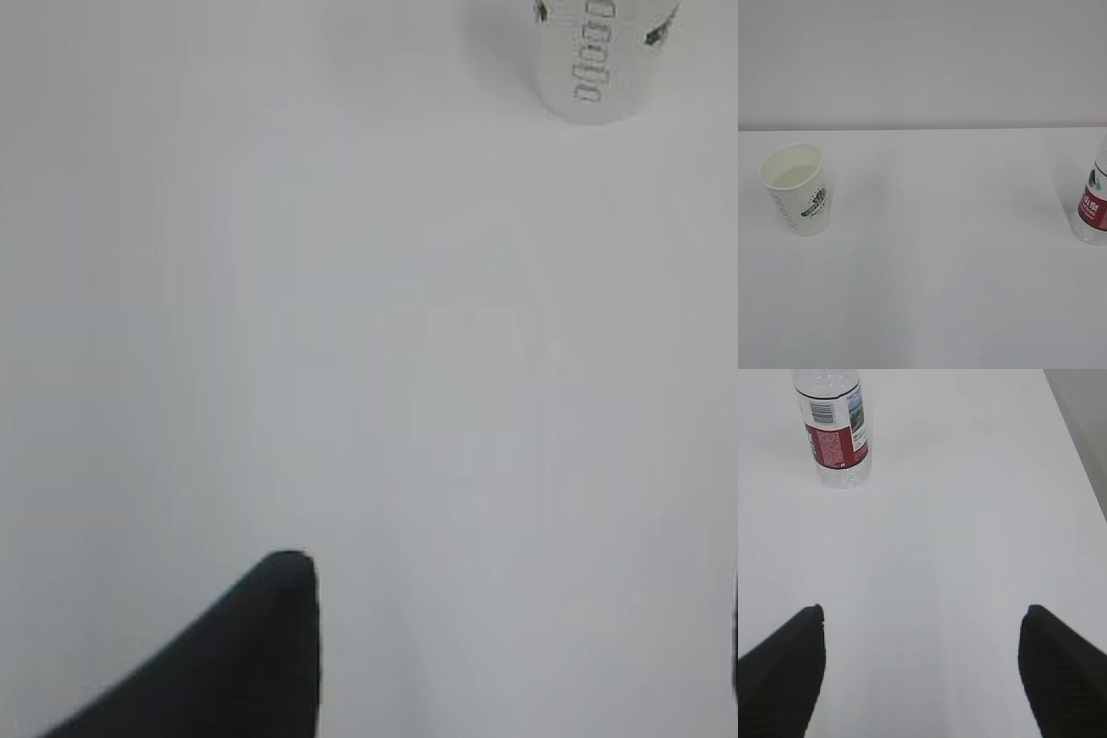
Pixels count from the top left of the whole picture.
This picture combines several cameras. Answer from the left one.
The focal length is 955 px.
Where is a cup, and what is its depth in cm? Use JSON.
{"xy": [608, 22], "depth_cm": 41.1}
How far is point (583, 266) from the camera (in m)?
0.432
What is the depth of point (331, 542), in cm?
36.1
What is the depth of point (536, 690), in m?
0.336
